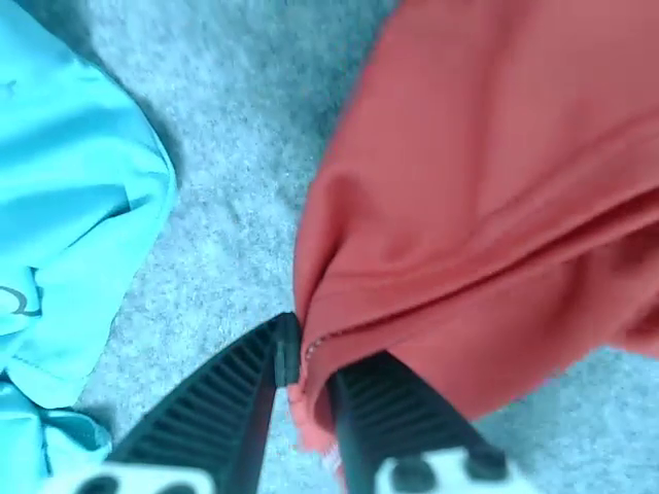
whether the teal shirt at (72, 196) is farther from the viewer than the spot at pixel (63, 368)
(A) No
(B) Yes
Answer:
(A)
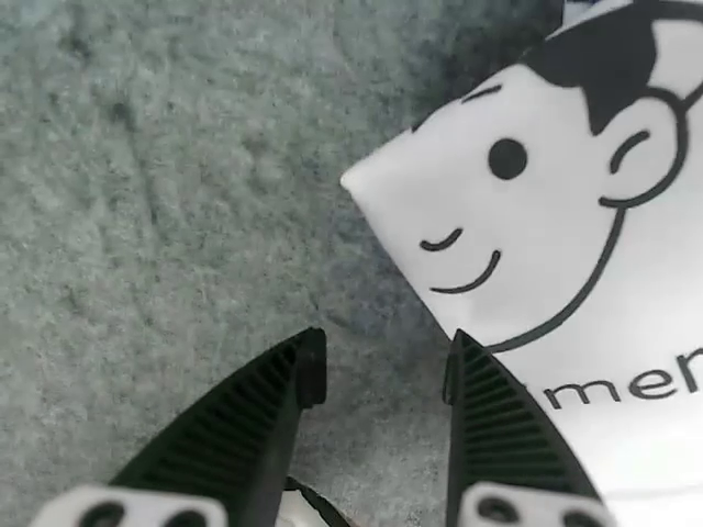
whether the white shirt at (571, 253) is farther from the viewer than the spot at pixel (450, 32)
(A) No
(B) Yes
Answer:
(A)
